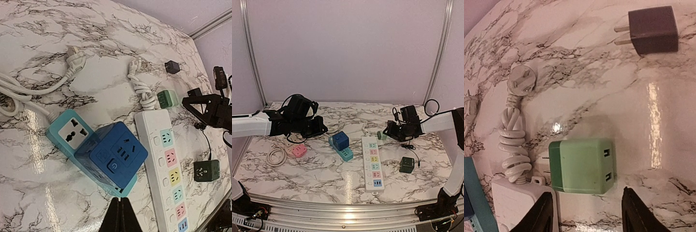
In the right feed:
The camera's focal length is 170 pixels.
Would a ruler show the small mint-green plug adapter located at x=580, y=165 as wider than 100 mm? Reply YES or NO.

NO

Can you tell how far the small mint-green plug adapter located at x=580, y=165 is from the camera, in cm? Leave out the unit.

11.2

